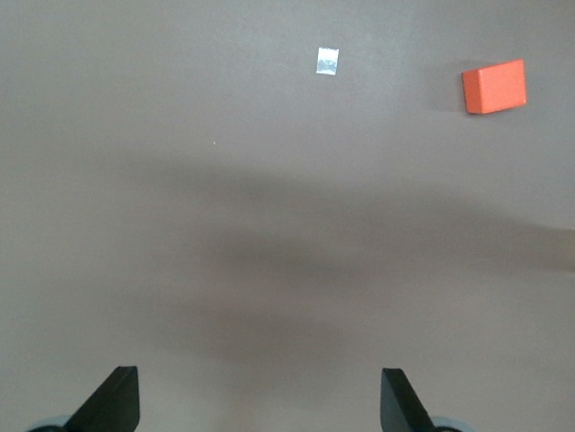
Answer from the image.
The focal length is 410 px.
When you look at this photo, can you tell me which of the two, the point at column 554, row 409 or the point at column 411, row 53, is positioned farther away from the camera that took it? I think the point at column 554, row 409.
Could you check if the point at column 384, row 259 is closer to the camera than 76 centimeters? (Y/N) Y.
Which sits further from the lens, the point at column 474, row 119 or the point at column 40, row 368? Farther: the point at column 40, row 368
